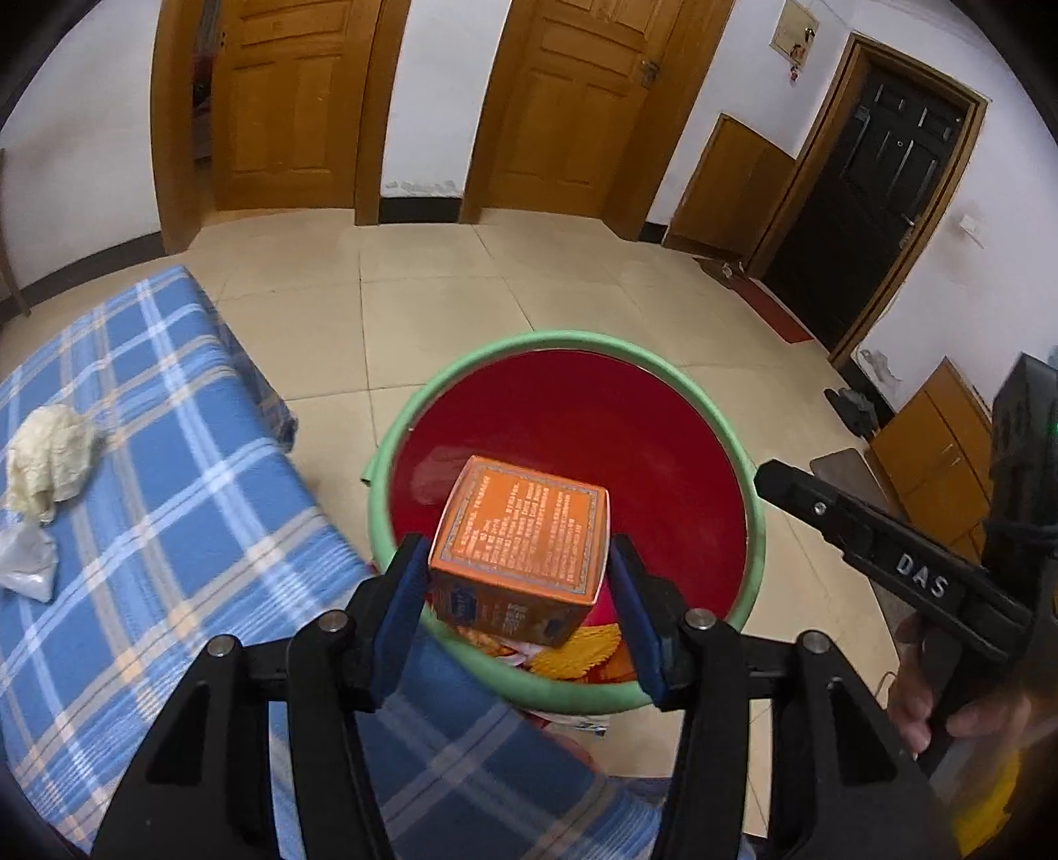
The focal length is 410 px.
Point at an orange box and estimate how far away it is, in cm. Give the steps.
Location: (522, 545)
Edge pixels: (435, 535), (602, 578)
Size in pixels = sqrt((602 - 435)^2 + (578 - 535)^2) = 172 px
Physical size ≈ 4.9 cm
Depth = focal length * physical size / size in pixels = 410 * 4.9 / 172 = 11.7 cm
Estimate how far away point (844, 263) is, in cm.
166.9
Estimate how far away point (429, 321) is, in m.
1.121
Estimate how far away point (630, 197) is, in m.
1.822
